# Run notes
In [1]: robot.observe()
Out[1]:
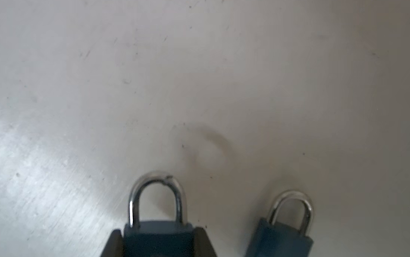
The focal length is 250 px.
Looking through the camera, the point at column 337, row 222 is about 6 inches away.
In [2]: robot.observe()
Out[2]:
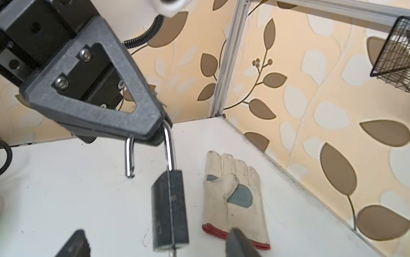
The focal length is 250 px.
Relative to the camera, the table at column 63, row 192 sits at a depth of 20 inches.
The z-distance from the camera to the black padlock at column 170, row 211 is 4 inches.
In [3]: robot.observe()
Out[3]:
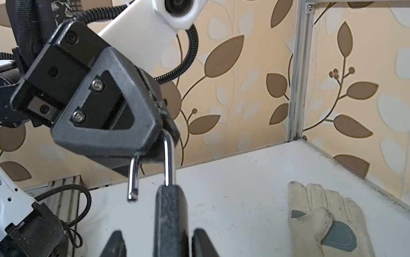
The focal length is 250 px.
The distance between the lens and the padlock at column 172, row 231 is 3 inches.
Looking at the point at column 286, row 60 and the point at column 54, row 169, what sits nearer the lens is the point at column 54, row 169.
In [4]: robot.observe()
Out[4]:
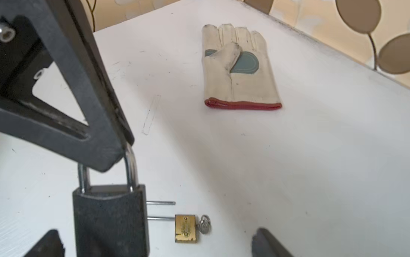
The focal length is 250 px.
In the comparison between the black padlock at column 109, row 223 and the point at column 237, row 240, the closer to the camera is the black padlock at column 109, row 223.
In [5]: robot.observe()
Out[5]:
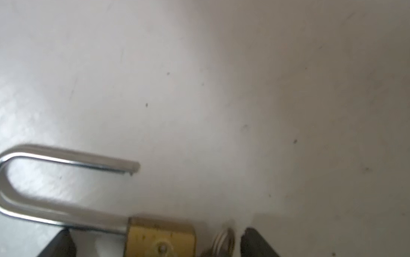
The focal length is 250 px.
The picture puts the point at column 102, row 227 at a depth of 4 inches.
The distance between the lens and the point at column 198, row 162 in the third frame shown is 34 inches.
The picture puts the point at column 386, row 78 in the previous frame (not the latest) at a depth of 21 inches.
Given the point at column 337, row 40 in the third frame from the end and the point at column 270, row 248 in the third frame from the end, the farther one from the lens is the point at column 337, row 40 in the third frame from the end.
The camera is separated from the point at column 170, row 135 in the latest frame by 4 inches.
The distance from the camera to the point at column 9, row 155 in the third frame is 24 inches.
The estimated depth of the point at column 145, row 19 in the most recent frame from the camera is 4 inches.
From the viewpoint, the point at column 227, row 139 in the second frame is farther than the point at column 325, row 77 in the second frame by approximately 7 inches.
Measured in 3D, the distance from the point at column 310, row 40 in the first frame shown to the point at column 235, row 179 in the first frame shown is 3 inches.
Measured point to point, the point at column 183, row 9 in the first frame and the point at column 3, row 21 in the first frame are 3 inches apart.
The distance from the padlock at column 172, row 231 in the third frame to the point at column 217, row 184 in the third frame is 25 inches.
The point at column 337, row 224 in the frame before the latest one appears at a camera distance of 14 inches.
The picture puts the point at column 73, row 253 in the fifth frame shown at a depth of 4 inches.
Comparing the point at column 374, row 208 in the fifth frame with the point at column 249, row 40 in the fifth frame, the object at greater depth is the point at column 374, row 208 in the fifth frame.
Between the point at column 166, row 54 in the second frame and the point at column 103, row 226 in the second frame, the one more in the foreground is the point at column 103, row 226 in the second frame.
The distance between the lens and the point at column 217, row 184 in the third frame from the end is 28 inches.
